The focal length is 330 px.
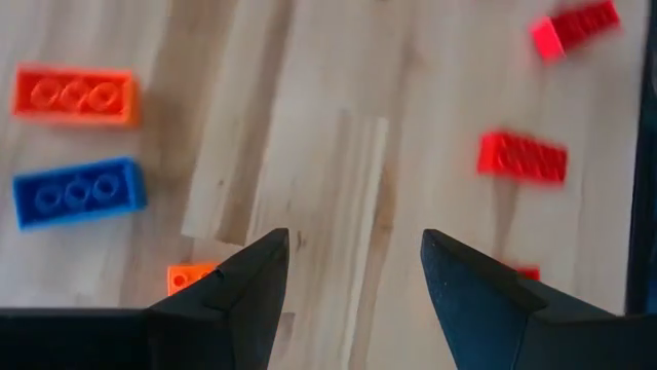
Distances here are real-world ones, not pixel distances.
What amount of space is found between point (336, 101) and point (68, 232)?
0.203 metres

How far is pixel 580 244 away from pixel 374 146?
0.194 meters

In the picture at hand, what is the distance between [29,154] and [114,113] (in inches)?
2.59

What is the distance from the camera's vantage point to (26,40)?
221 millimetres

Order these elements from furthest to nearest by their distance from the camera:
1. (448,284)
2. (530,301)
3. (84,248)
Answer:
(84,248) > (448,284) > (530,301)

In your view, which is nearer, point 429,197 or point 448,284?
point 448,284

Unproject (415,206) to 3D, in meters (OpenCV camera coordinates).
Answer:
(0.065, 0.014, 0.255)

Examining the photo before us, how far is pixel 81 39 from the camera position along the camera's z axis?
22.7 cm

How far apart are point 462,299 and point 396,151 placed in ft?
0.601

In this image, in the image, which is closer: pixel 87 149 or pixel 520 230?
pixel 87 149

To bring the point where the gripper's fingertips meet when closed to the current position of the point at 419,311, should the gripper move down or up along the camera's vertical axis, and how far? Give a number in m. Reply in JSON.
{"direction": "down", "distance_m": 0.074}

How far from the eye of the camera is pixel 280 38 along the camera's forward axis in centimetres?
24.9

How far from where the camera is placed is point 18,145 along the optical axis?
21.5 cm

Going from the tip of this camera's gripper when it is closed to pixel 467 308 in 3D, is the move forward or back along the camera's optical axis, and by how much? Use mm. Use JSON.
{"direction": "back", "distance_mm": 29}

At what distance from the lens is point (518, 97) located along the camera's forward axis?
0.278m

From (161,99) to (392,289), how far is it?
215 mm

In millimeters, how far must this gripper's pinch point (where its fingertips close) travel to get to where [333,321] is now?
149

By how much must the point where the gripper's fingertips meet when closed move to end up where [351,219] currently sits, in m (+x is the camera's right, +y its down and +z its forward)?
(0.005, 0.004, 0.137)

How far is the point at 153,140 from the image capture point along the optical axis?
9.01 inches

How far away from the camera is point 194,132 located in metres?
0.234

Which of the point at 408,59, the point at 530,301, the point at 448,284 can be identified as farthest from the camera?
the point at 408,59

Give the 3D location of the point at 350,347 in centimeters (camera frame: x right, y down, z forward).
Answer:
(1.4, 11.5, 23.8)

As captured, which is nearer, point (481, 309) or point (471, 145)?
point (481, 309)

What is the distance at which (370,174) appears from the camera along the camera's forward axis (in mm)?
251

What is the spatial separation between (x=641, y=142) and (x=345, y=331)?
0.307m

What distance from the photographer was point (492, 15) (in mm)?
280

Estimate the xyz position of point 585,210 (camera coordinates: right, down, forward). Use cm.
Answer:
(21.6, 1.9, 27.9)
